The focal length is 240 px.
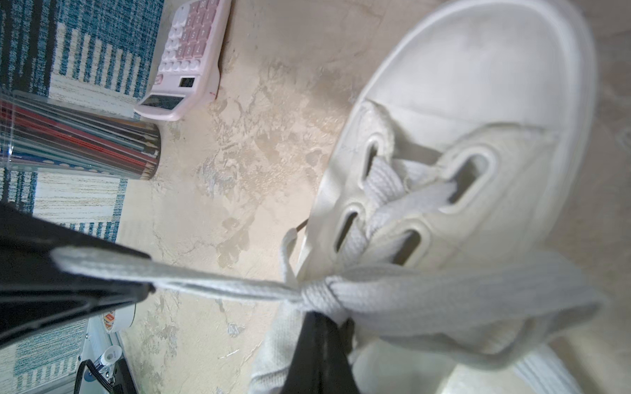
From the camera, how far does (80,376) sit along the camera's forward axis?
1.213ft

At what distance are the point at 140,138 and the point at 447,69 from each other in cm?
39.0

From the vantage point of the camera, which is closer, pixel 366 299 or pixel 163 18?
pixel 366 299

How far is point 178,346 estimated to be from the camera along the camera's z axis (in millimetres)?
305

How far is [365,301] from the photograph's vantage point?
73mm

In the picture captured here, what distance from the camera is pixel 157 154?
351 millimetres

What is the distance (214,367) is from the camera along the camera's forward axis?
25.8cm

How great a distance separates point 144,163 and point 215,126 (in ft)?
0.522

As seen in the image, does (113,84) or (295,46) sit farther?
(113,84)

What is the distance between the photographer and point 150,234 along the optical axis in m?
0.367

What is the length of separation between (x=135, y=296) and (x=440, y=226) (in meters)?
0.110

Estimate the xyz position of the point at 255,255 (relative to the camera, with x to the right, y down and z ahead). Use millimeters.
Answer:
(-55, 50, 221)

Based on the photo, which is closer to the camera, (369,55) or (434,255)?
(434,255)

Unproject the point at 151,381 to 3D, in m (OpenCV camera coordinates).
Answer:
(-0.234, 0.247, 0.349)

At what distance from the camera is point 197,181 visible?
0.287m

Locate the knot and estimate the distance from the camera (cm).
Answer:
[314,292], 8.2 cm

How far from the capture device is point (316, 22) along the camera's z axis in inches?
7.22

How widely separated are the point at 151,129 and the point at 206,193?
0.169 m
